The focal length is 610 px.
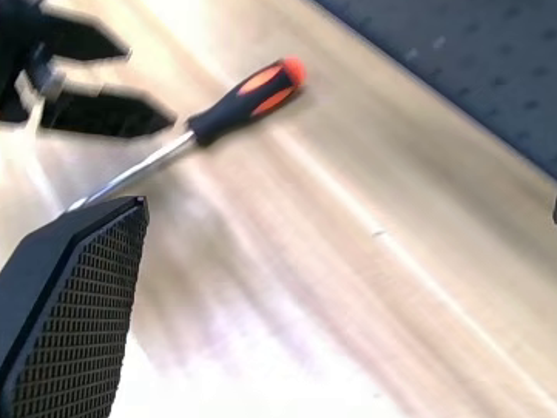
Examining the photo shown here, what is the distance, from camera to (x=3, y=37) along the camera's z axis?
26.6 centimetres

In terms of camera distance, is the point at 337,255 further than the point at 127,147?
No

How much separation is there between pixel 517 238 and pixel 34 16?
10.51 inches

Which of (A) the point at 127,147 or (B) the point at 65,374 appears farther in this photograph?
(A) the point at 127,147

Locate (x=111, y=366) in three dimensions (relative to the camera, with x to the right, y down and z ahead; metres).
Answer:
(-0.023, 0.022, 0.088)

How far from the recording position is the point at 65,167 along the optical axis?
1.325ft

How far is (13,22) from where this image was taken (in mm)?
265

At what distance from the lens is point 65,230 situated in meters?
0.084

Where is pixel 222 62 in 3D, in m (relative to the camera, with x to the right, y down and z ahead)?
(-0.041, -0.110, 0.449)

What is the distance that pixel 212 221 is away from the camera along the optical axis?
362 mm

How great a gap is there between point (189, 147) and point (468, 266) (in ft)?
0.626

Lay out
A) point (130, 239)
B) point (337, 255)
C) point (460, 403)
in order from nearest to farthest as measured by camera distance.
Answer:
point (130, 239) → point (460, 403) → point (337, 255)

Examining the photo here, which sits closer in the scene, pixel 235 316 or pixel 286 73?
pixel 235 316

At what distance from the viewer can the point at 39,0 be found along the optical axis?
0.271 m

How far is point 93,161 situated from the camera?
0.404 m

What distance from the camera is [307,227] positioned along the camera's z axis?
351 millimetres

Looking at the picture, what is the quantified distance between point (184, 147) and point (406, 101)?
15.0 centimetres

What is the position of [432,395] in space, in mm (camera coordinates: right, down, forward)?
(71, 85, 287)

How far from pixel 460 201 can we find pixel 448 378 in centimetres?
10.3

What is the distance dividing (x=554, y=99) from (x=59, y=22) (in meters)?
0.255

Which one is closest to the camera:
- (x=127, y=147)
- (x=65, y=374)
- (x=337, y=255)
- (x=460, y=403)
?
(x=65, y=374)

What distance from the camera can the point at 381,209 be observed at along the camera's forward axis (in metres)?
0.351

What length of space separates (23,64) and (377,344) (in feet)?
0.706
